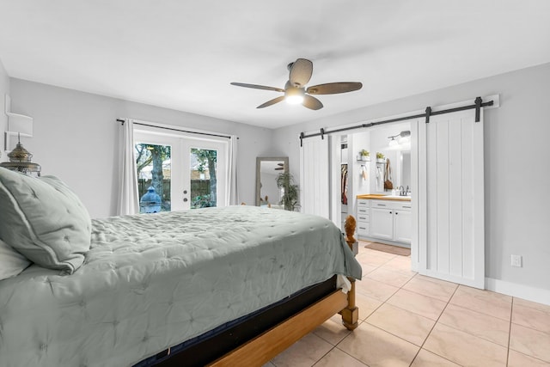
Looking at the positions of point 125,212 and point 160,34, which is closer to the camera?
point 160,34

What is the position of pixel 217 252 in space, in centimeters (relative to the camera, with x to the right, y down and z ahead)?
(-31, 37, 131)

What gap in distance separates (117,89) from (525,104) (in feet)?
15.4

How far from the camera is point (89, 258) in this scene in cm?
104

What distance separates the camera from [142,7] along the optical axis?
1646 millimetres

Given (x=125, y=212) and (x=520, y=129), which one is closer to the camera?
(x=520, y=129)

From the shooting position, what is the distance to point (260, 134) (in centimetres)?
523

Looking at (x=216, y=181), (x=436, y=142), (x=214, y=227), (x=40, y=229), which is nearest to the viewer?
(x=40, y=229)

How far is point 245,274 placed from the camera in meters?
1.38

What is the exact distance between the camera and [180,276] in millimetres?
1129

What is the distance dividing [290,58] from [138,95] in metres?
2.24

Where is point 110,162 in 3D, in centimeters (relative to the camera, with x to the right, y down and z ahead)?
(-227, -29, 336)

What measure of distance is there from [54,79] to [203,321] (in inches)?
129

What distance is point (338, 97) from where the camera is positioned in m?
3.43

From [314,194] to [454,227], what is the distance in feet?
7.30

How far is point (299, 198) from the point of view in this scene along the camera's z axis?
4.94 m

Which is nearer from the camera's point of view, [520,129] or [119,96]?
[520,129]

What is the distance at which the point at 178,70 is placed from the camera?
2.58 m

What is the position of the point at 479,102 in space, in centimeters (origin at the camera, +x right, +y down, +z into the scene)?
(235, -93, 279)

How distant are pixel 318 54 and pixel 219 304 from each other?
2165mm

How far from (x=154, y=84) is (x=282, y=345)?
303 centimetres

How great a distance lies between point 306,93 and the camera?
2424 millimetres

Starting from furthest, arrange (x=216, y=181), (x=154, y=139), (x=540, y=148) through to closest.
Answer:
1. (x=216, y=181)
2. (x=154, y=139)
3. (x=540, y=148)
